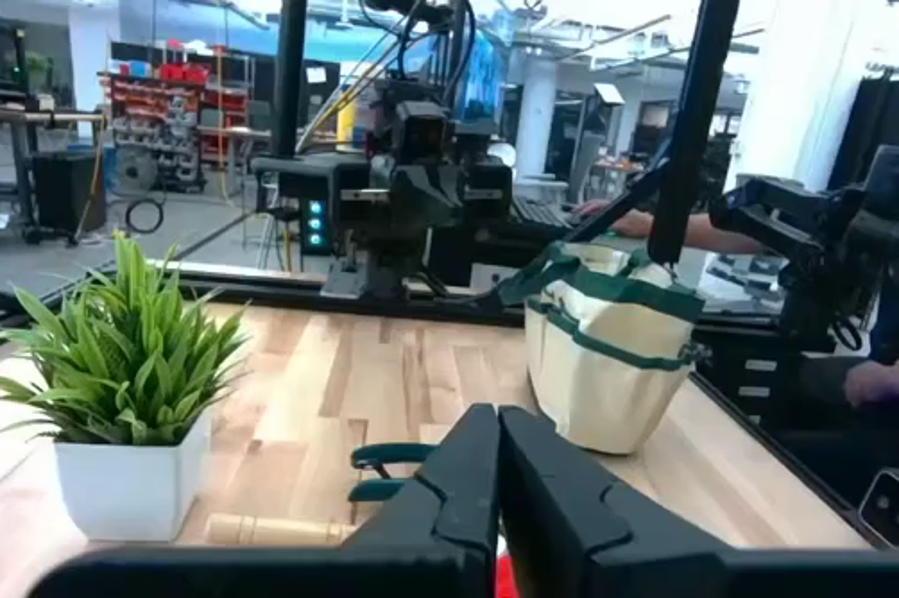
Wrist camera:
Question: If the plant pot @ <131, 484> is the target, which direction of camera turn would worsen the aim, left or right?
(A) right
(B) left
Answer: (A)

Question: Which side should I shove the bag @ <613, 312> from, right or left, so it slides out of the frame across the more distant side edge?
(A) right
(B) left
Answer: (A)

Question: If this photo were flipped left to right, which half would the plant pot @ <131, 484> appear in, left or right?
(A) right
(B) left
Answer: (A)

Question: If the bag @ <613, 312> were nudged away from the picture's centre line, which way would it travel, left or right?
(A) right
(B) left
Answer: (A)

